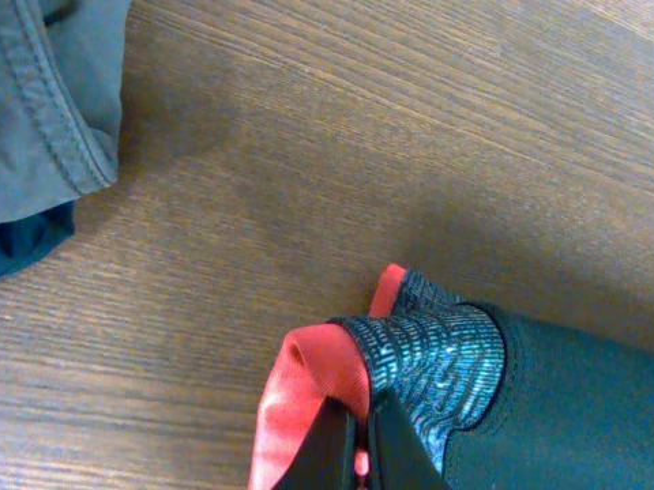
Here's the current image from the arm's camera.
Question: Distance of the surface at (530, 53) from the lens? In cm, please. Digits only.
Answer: 23.8

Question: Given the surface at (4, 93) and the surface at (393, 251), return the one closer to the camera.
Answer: surface at (4, 93)

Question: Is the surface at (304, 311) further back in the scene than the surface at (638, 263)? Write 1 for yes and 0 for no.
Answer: 0

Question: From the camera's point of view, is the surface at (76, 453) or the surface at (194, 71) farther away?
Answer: surface at (194, 71)

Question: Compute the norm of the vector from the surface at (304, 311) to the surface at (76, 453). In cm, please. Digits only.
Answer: 9.8

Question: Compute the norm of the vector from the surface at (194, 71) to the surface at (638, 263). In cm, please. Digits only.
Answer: 25.2

